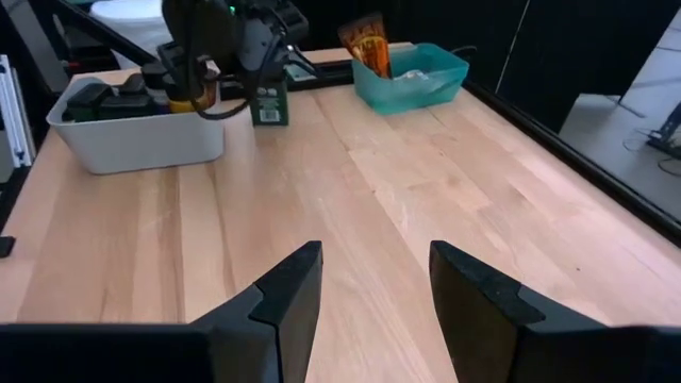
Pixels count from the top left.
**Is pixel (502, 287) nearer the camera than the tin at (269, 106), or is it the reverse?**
Pixel (502, 287)

